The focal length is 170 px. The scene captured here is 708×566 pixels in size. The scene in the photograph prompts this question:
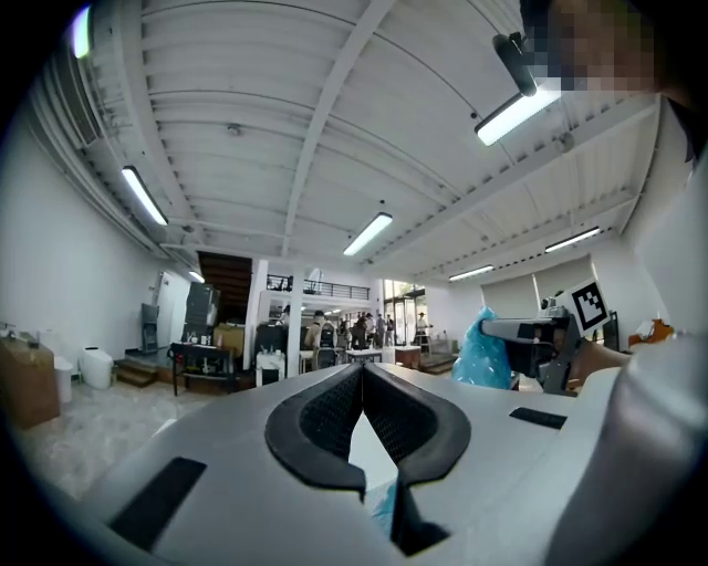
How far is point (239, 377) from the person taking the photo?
2.36 meters

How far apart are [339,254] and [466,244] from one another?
2.72 m

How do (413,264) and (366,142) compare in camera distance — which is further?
(413,264)

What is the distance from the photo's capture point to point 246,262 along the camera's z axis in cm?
341.4

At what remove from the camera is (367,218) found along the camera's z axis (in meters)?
2.41

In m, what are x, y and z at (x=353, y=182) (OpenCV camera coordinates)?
(-0.046, -1.128, 1.767)

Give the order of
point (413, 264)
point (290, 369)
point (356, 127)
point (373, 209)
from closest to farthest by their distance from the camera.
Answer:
point (356, 127)
point (373, 209)
point (290, 369)
point (413, 264)

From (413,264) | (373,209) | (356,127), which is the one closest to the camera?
(356,127)

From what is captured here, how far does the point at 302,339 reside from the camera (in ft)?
10.73

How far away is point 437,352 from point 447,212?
14.788 feet

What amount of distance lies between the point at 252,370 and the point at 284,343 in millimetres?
839

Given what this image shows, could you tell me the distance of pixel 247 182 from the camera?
5.278ft

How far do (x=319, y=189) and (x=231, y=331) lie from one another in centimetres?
283.4

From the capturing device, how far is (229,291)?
3661 millimetres

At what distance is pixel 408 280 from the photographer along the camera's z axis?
4.72 metres

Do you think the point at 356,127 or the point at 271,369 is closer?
the point at 356,127

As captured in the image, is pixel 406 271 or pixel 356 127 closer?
pixel 356 127

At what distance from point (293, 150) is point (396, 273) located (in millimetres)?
3873

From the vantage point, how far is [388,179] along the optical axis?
1716 mm

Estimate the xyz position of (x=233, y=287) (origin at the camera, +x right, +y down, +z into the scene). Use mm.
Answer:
(-3125, 182, 3687)

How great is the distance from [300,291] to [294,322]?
63.6 centimetres

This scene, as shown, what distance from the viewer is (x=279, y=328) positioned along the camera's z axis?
10.275 ft

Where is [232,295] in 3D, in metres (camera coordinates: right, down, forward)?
(-3.199, 0.384, 3.725)
